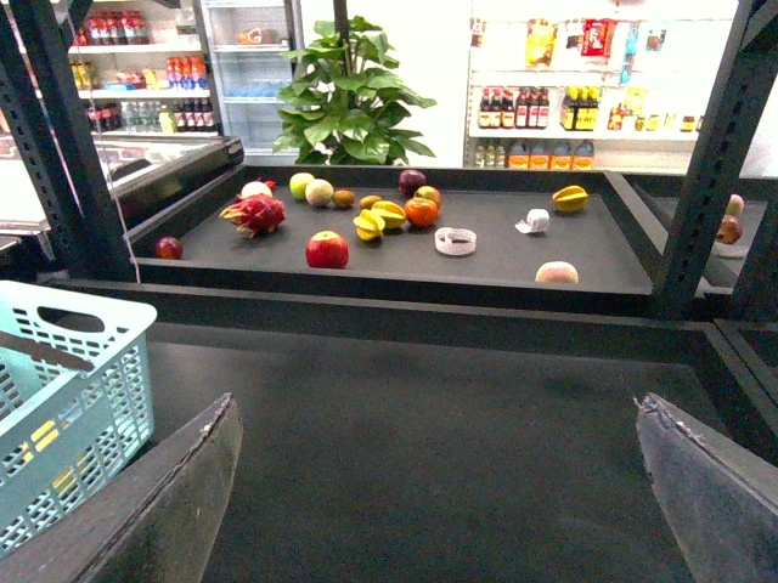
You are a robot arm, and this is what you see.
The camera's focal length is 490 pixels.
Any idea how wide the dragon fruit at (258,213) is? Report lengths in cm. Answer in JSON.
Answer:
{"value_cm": 8.9}
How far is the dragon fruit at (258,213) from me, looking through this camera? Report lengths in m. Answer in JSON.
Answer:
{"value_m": 1.235}
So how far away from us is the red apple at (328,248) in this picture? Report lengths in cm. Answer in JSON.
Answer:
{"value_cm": 105.6}
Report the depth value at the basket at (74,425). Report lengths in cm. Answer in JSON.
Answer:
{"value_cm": 50.3}
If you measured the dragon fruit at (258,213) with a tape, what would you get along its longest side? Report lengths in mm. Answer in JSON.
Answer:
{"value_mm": 137}
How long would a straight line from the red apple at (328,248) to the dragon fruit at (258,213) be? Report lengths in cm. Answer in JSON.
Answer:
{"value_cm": 29.2}
